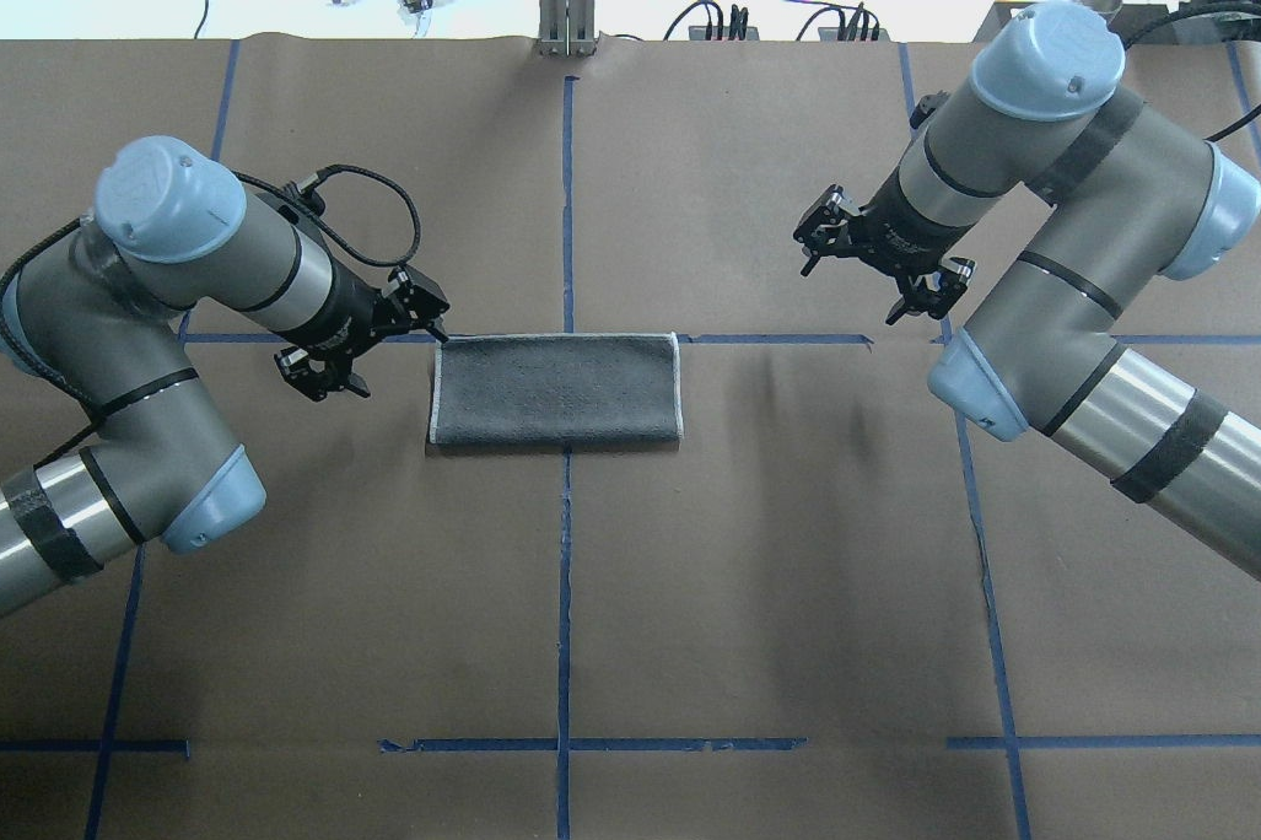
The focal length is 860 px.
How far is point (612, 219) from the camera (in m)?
0.946
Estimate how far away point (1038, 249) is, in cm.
56.3
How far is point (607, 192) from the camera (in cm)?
96.6
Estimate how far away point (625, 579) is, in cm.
80.9
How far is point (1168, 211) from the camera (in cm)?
52.8
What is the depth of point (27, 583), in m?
0.538
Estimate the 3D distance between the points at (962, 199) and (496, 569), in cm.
50.1
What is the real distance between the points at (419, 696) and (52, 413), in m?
0.472
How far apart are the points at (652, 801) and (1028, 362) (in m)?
0.465
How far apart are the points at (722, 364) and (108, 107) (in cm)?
76.3
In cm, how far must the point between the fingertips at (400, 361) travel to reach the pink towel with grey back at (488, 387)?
9.5
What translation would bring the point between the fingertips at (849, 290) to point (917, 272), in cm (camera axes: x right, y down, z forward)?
3.3, -0.1, -8.6
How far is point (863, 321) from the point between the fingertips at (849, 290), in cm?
9.7
